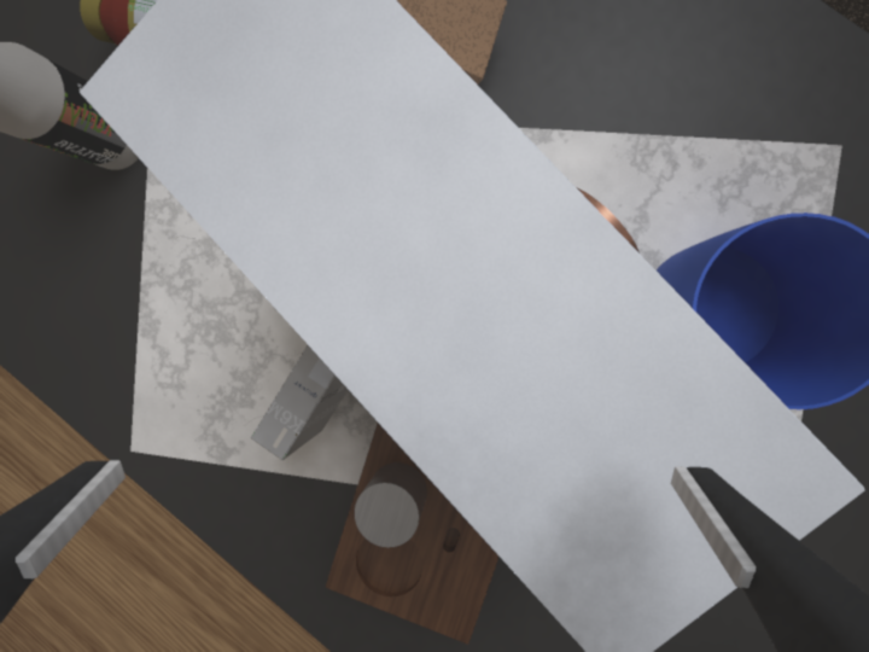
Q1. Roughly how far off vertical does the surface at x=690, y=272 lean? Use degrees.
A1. 1

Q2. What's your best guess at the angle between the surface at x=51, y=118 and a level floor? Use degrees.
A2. 90

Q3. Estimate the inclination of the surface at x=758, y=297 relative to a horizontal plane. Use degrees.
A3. 0

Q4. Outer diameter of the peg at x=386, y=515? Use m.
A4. 0.038

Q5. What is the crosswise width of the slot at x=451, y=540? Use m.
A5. 0.008

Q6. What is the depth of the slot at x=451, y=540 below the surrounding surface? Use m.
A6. 0.007

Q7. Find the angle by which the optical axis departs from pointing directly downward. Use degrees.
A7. 8

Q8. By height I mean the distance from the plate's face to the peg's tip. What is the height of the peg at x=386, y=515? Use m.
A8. 0.035

